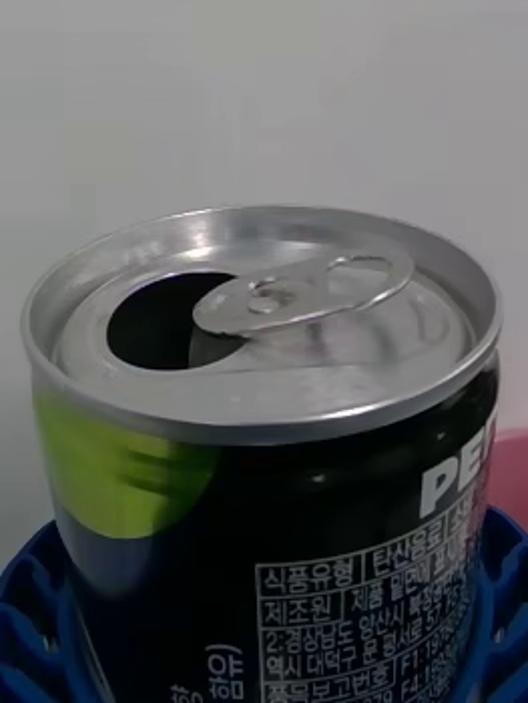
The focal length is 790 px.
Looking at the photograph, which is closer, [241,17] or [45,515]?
[241,17]

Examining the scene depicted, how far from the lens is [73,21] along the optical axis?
170 mm

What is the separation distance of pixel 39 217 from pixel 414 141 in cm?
12.7

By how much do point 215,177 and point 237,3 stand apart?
0.046 m

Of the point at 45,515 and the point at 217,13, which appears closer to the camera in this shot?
the point at 217,13

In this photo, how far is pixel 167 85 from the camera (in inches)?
7.50

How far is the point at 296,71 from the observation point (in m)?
0.211

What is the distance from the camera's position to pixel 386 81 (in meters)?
0.231

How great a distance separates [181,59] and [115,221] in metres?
0.044

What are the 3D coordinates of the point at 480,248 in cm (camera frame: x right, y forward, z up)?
(8.3, 29.9, 4.0)

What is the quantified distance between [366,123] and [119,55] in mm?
86

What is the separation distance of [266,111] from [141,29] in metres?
0.045

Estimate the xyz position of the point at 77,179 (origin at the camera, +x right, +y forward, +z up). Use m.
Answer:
(-0.045, 0.189, 0.042)

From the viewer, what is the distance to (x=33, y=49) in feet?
0.551

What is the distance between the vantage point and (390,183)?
9.96 inches

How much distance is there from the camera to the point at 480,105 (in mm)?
262

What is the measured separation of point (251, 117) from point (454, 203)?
0.100 m

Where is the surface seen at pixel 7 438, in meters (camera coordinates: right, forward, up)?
(-0.067, 0.213, -0.022)

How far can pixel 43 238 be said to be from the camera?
191 millimetres

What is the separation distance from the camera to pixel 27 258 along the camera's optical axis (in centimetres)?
19.1
